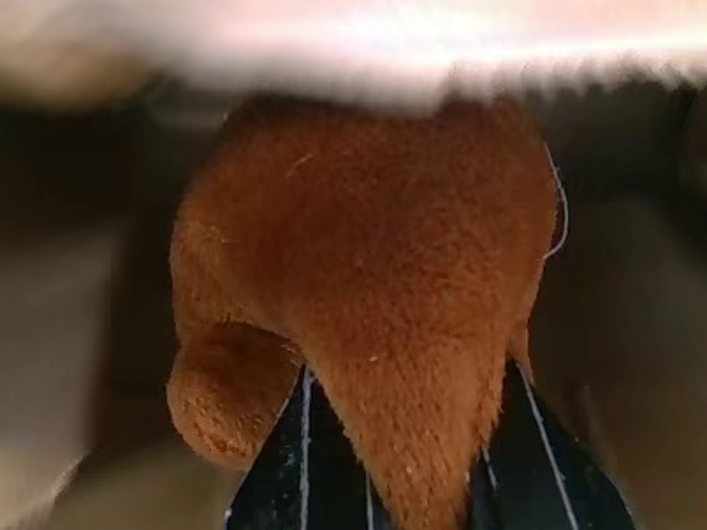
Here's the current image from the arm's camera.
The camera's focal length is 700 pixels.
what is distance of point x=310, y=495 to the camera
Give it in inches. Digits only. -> 2.5
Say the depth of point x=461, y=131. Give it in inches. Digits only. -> 3.4
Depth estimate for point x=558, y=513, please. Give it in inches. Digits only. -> 2.5
